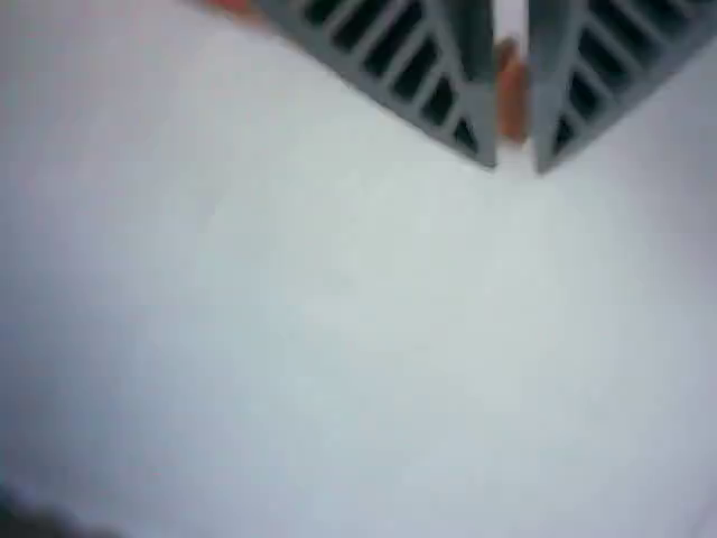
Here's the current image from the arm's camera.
[INFO] range to point (282, 508): 17.4 cm
